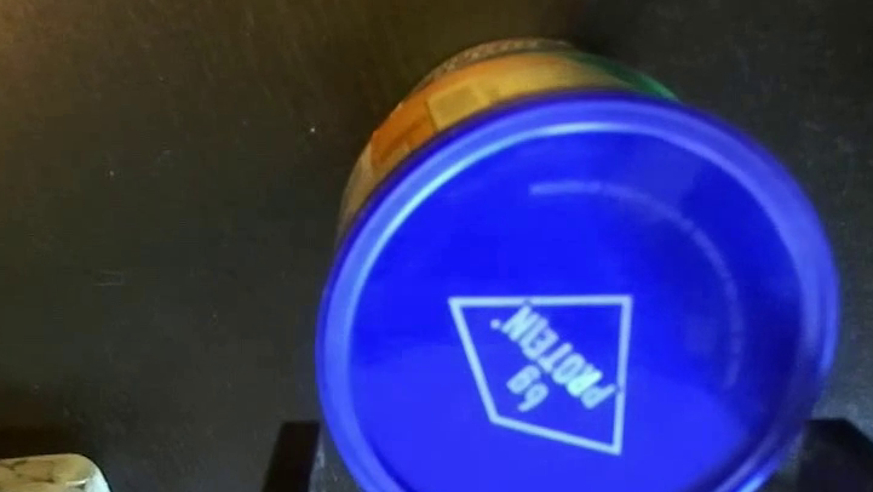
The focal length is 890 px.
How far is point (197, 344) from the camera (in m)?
0.291
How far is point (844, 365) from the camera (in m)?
0.289
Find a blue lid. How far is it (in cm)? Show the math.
Location: (574, 322)
Edges: (317, 345), (836, 310)
Span in the image = sqrt((836 - 317)^2 + (345 - 310)^2) = 520 px
Actual span ≈ 8.7 cm
Distance = focal length * actual span / span in the image = 890 * 8.7 / 520 = 14.9 cm
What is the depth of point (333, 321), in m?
0.149
